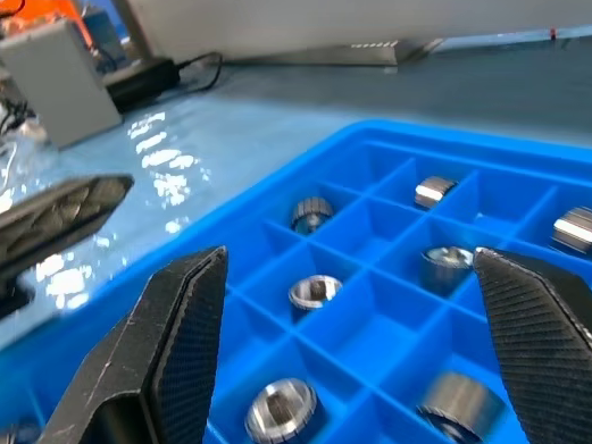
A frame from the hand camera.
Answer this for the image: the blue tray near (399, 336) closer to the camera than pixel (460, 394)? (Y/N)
N
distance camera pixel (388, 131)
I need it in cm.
Roughly 33.5 cm from the viewpoint.
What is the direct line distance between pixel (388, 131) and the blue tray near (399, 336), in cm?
Roughly 16.5 cm in a straight line.
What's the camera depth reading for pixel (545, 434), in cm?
Depth: 7.5 cm.
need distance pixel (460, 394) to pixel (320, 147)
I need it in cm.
roughly 21.1 cm
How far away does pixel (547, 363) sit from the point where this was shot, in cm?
It's roughly 7.5 cm from the lens.
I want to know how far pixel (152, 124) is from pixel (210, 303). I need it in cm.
Roughly 70.4 cm in a straight line.
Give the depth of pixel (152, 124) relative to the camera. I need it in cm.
The depth is 73.4 cm.
